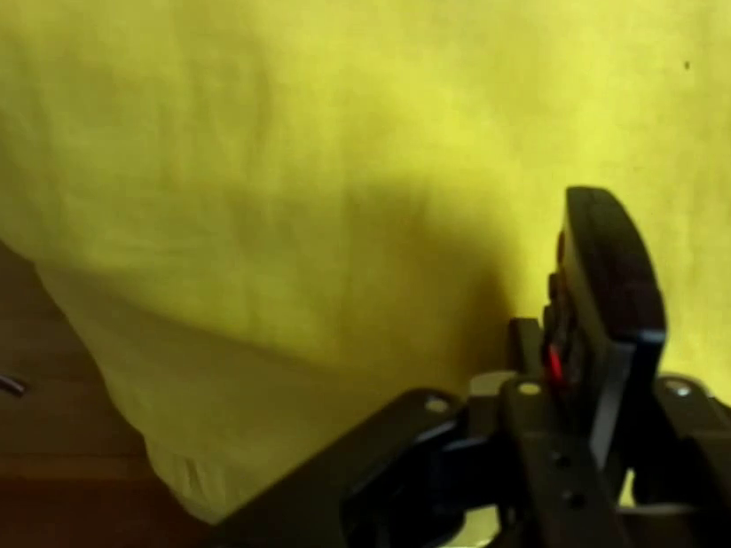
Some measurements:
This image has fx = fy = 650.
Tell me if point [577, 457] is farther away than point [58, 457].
no
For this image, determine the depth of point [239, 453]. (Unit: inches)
That's 11.3 in.
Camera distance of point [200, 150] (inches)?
Looks like 6.9 in.
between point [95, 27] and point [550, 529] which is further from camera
It would be point [95, 27].
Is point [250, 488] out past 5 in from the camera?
yes
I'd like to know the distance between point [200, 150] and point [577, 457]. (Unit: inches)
They're about 4.9 in apart.
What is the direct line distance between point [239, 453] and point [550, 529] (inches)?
Around 8.9 in, point to point.
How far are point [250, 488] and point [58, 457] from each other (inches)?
I'd say 11.3 in.
